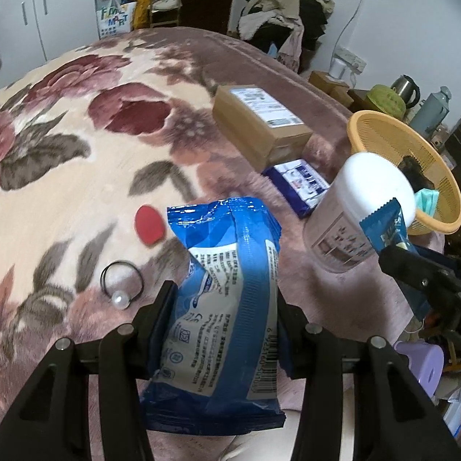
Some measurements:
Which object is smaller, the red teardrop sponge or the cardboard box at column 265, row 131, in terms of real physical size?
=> The red teardrop sponge
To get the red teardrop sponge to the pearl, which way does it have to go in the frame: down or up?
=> Down
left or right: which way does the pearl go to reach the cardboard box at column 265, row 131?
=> Right
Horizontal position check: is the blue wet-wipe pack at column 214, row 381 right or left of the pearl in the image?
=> Right
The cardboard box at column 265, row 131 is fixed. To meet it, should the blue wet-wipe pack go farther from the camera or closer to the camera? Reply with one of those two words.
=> Farther
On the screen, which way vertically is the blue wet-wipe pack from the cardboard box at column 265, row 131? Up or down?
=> Down
